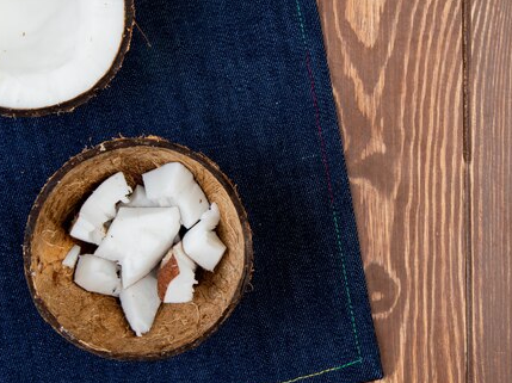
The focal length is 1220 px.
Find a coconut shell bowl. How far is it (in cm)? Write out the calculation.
Pixel: (105, 310)
Edges: (26, 229), (246, 284)
Apparent size = √((246 - 26)² + (284 - 229)²) = 227 px
Actual size ≈ 10.8 cm
Depth = focal length · actual size / apparent size = 1220 · 10.8 / 227 = 58.0 cm
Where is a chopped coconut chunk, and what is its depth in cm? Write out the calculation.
Pixel: (140, 240)
Edges: (117, 261), (172, 207)
Apparent size = √((172 - 117)² + (261 - 207)²) = 77 px
Actual size ≈ 3.7 cm
Depth = focal length · actual size / apparent size = 1220 · 3.7 / 77 = 58.6 cm
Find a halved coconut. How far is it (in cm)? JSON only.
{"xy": [17, 2], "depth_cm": 57.7}
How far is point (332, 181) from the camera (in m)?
0.634
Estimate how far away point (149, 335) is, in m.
0.588
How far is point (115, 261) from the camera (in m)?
0.596
